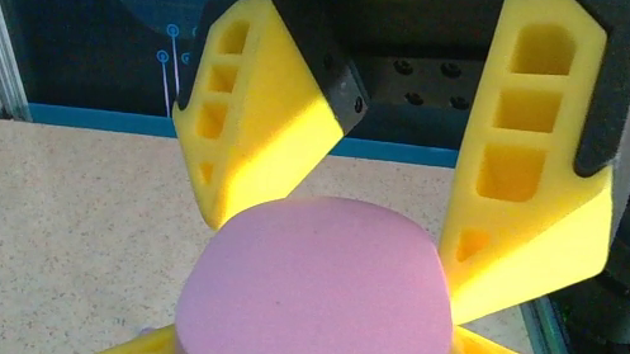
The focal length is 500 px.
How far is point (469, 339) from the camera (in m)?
0.08
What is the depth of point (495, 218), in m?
0.09
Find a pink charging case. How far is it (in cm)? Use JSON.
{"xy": [313, 322], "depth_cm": 6.3}
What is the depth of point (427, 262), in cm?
7.7
